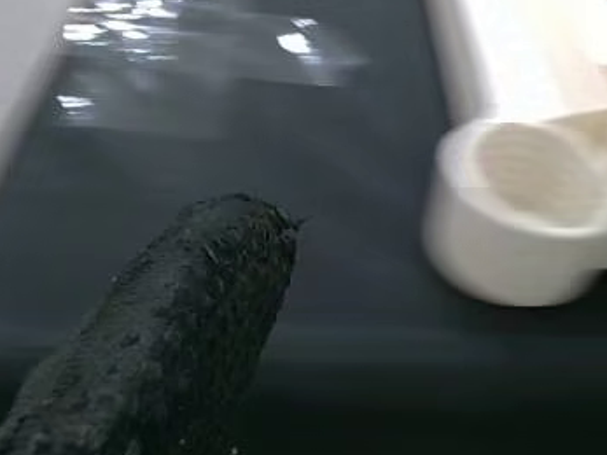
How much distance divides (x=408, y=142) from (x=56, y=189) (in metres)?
0.122

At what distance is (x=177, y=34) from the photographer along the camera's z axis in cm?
30.5

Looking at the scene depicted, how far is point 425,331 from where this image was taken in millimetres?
206

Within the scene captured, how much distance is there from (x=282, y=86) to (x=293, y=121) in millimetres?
23

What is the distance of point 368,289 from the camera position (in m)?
0.214

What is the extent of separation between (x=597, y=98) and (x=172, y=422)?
0.779 feet

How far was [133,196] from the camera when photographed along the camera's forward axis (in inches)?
9.14

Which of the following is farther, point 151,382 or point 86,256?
point 86,256

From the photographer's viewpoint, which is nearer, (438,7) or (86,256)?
(86,256)

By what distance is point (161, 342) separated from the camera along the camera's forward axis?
6.6 centimetres

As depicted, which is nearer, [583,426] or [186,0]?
[583,426]

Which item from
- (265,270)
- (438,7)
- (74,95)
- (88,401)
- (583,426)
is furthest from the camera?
(438,7)

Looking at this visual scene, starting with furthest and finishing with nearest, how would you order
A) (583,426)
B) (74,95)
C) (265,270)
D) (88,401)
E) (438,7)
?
(438,7) > (74,95) > (583,426) > (265,270) > (88,401)

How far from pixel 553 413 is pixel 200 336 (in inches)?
6.06

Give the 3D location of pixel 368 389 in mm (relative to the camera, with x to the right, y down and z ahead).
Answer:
(18, 43, 194)

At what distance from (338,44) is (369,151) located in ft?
0.251

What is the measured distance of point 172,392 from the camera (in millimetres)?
66

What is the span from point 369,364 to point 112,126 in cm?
12.5

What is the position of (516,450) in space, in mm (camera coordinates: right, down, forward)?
(60, 63, 201)

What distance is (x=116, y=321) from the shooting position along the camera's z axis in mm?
69

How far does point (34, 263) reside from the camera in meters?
0.210

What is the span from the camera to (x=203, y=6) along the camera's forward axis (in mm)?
326

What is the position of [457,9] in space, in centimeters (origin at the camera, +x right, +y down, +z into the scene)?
(6.8, -9.7, 30.5)
